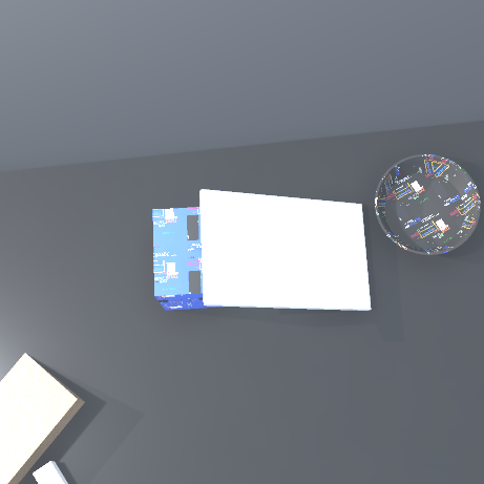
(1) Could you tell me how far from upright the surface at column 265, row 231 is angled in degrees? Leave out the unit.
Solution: 64
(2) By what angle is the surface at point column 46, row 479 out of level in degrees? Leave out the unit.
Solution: 0
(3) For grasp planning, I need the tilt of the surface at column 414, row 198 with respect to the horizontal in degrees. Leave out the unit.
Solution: 0
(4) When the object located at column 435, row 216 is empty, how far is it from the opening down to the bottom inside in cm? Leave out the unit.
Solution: 2.6
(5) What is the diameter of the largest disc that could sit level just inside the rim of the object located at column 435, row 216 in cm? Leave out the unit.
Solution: 12.4
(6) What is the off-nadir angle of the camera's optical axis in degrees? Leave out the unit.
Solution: 16
